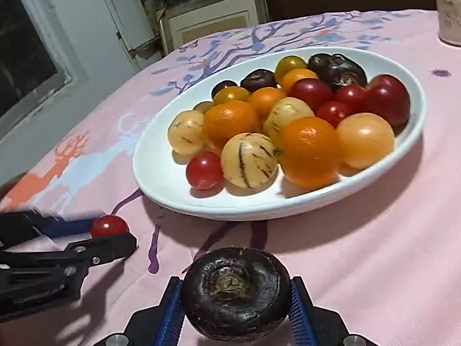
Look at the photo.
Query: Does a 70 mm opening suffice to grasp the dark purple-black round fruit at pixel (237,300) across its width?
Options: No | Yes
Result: Yes
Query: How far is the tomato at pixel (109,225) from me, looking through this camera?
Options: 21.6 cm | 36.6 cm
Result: 21.6 cm
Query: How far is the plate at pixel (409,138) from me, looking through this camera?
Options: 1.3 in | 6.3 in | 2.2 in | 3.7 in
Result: 6.3 in
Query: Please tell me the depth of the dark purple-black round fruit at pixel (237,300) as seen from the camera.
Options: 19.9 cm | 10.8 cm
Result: 10.8 cm
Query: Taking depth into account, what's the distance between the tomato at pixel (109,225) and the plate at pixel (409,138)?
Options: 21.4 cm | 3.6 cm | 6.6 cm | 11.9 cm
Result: 21.4 cm
